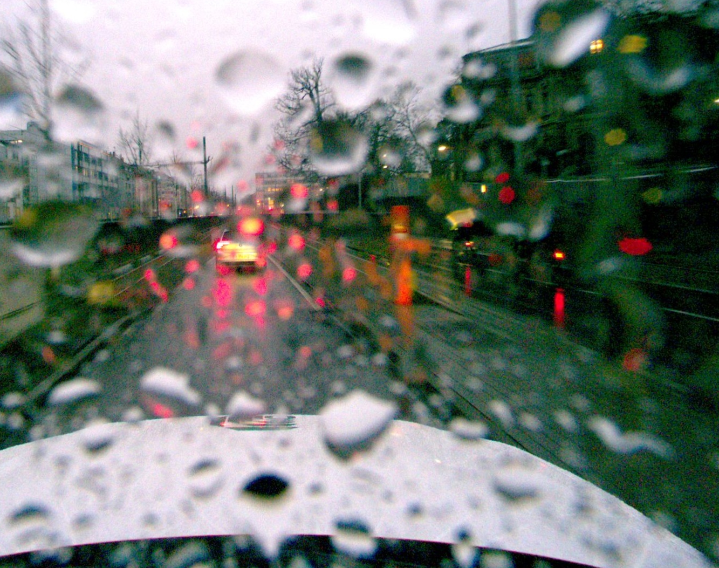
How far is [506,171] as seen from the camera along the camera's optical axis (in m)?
58.0

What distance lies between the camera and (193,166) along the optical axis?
38067 millimetres

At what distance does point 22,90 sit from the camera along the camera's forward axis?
8931 mm

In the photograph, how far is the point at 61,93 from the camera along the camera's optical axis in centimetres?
953

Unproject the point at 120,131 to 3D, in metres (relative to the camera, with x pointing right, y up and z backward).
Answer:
(-9.29, 5.78, -18.41)

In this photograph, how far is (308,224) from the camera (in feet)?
72.8

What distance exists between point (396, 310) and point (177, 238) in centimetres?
1278

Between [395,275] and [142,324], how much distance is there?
13.6ft

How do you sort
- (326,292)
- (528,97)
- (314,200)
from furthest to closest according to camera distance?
1. (314,200)
2. (528,97)
3. (326,292)

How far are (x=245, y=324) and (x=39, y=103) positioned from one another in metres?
9.00

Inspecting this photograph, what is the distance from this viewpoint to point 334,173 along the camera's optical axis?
223 feet

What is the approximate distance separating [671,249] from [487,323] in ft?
36.6

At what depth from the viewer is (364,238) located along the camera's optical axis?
40.7 feet

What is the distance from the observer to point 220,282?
1602 cm

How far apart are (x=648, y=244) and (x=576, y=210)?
3362mm

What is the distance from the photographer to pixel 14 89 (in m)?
8.94

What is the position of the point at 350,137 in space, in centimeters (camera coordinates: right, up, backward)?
(-153, 1833, -6614)

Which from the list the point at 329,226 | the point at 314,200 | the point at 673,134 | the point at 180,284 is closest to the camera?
the point at 180,284

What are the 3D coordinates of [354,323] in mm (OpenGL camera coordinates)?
(-152, -555, -7953)

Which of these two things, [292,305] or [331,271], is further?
[331,271]

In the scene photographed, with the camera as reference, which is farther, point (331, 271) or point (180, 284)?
point (331, 271)

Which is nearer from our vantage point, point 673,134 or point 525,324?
point 525,324

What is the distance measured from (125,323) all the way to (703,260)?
12.8 metres
